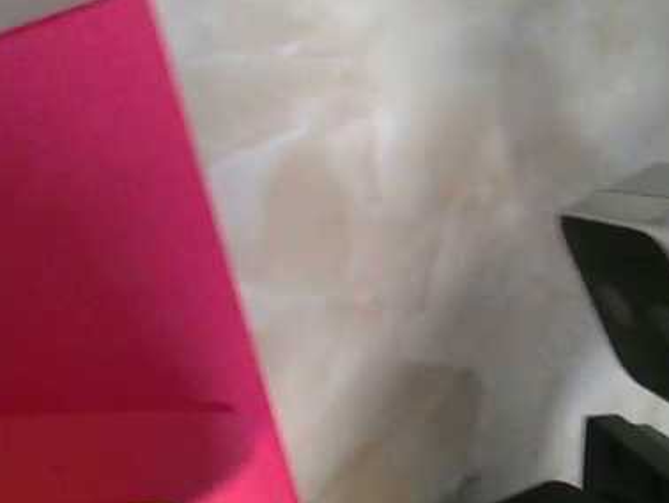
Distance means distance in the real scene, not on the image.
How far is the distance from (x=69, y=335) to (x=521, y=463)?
5.82 inches

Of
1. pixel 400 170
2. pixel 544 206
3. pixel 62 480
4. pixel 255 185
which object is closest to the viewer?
pixel 62 480

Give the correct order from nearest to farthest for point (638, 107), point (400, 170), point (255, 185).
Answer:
point (255, 185), point (400, 170), point (638, 107)

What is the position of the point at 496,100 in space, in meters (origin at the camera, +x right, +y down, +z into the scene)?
(0.034, -0.032, 0.154)

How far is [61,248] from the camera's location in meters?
0.08

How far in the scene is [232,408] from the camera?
10.6cm

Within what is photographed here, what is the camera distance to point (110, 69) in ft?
0.27

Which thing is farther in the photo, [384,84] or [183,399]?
[384,84]

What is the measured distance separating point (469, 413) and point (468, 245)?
0.138 ft

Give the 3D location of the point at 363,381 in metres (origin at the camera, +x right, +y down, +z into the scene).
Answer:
(0.005, 0.025, 0.134)

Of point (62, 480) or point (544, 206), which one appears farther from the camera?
point (544, 206)

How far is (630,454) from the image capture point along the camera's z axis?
16.3 centimetres

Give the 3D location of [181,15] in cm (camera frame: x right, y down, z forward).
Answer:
(-2.0, -3.1, 9.1)

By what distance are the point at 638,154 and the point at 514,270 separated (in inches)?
2.92

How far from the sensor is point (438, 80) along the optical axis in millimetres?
137

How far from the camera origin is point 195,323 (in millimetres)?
98

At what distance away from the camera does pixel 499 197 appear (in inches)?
6.36

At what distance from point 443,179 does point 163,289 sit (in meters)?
0.07

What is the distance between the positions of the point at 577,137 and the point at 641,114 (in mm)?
42

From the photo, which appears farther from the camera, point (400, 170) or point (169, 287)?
point (400, 170)

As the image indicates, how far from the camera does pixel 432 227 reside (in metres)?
0.14

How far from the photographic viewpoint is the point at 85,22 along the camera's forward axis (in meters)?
0.08
